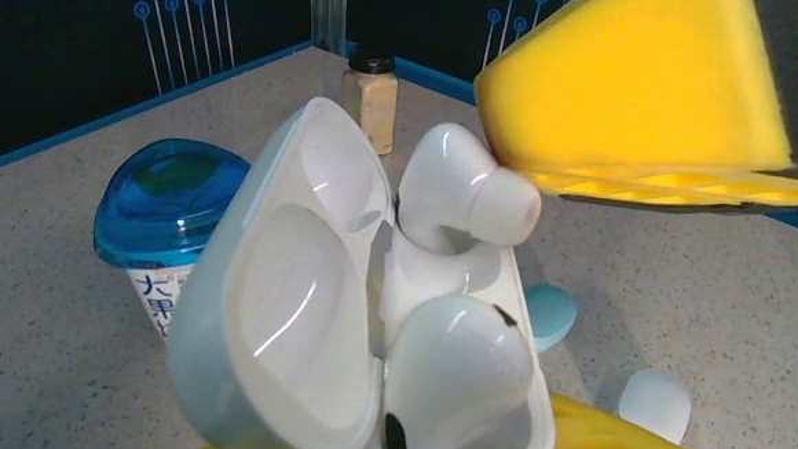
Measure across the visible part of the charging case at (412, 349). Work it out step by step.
Actual span: about 4.0 cm
Endpoints: (211, 240), (554, 427)
Span in the image = sqrt((554 - 211)^2 + (427 - 240)^2) = 391 px
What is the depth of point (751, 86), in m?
0.07
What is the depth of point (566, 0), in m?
0.63
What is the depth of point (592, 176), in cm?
8.0
